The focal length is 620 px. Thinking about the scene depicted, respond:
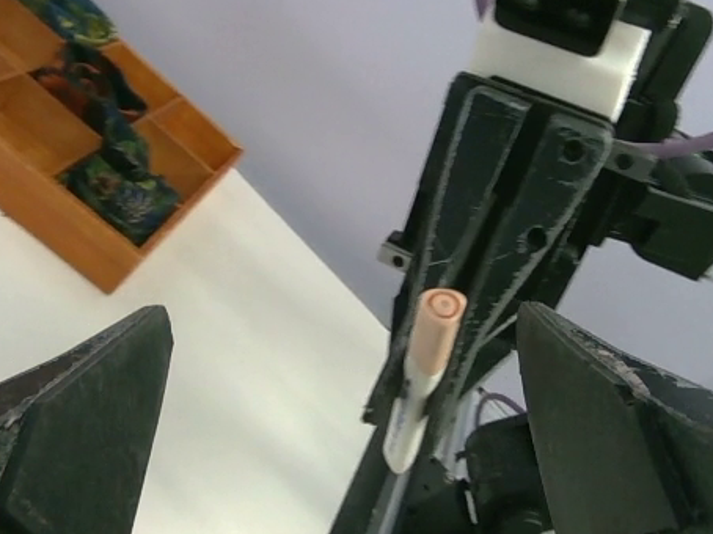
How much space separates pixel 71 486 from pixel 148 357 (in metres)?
0.038

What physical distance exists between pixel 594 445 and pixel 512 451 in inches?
15.71

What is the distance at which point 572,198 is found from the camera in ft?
0.688

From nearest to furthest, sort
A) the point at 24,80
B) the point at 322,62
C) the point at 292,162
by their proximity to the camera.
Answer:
the point at 24,80
the point at 322,62
the point at 292,162

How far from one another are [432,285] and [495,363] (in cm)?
5.6

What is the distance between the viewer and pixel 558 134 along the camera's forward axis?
20.7cm

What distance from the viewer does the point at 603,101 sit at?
8.62 inches

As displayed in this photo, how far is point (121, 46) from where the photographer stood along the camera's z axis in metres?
0.624

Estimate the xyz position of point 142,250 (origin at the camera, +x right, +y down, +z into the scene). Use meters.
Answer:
(-0.161, -0.013, 0.457)

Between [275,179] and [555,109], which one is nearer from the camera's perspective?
[555,109]

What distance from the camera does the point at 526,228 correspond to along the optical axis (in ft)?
0.698

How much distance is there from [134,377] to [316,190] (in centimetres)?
68.4

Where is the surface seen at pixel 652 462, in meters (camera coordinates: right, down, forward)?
(0.039, 0.026, 0.082)

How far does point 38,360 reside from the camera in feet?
1.297

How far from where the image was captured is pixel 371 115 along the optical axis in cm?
74.3

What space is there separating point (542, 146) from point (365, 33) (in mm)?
556

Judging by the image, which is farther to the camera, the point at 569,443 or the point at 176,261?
the point at 176,261

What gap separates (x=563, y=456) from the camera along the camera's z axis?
11.7cm

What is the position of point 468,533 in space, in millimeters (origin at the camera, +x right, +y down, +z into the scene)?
(87, 207, 488)

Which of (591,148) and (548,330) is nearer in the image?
(548,330)

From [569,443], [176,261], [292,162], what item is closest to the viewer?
[569,443]

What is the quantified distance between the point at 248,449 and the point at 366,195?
394mm

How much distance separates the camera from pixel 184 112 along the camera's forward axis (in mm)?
647
